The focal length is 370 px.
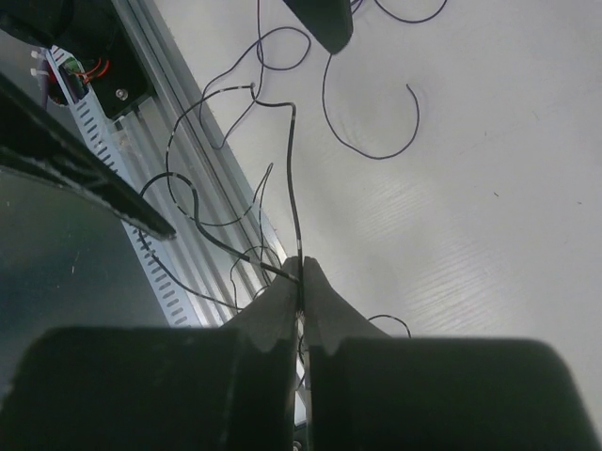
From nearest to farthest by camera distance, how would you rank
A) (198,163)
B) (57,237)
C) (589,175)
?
(589,175)
(198,163)
(57,237)

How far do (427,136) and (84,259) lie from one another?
42.7 centimetres

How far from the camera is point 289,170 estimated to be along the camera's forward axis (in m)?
0.387

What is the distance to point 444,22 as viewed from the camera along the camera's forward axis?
0.347 m

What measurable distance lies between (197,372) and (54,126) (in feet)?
0.238

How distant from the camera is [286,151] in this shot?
1.276 ft

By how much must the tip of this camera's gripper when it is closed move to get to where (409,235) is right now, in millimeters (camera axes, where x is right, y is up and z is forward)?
(105, 13, 206)

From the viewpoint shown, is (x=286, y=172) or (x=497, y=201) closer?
(x=497, y=201)

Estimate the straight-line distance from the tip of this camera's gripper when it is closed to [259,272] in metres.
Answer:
0.252

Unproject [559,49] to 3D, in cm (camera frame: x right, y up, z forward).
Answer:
(22.7, 16.0, 32.1)

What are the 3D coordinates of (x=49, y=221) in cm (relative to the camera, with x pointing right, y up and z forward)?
(-32.8, 1.2, 47.1)

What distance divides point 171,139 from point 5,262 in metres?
0.296

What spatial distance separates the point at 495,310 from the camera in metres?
0.334

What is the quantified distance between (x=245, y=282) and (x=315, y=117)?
190 mm

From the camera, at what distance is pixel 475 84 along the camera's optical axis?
34.0 cm

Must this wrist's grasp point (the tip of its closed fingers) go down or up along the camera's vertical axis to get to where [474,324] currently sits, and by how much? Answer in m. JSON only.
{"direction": "down", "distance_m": 0.070}

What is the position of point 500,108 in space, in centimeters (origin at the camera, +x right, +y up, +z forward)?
(18.2, 11.2, 33.4)

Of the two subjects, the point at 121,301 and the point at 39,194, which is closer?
the point at 121,301

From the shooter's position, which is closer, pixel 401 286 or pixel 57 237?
pixel 401 286

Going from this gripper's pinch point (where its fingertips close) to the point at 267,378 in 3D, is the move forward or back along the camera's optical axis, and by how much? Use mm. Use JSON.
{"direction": "back", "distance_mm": 104}

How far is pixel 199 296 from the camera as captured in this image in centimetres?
41.1

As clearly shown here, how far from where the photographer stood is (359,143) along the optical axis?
0.368 m

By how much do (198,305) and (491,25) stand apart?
1.342 ft

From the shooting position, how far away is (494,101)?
33.5cm

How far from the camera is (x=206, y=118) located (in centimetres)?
41.5

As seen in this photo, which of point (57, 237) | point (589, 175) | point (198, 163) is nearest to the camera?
point (589, 175)

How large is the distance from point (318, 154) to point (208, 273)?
0.179 m
